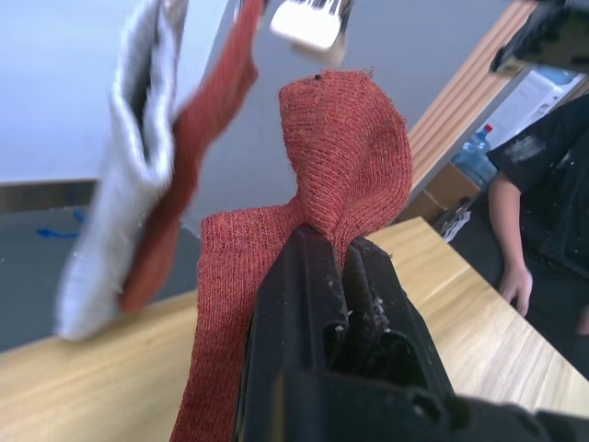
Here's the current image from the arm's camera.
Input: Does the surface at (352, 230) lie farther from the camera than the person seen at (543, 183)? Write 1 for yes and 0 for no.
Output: 0
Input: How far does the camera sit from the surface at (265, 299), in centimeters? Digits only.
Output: 6.8
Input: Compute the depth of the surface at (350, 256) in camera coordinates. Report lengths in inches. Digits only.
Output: 3.3
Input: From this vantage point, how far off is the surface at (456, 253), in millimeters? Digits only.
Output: 452
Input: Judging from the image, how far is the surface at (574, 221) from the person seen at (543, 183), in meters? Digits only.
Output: 0.111
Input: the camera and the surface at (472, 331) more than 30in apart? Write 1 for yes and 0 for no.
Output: 0
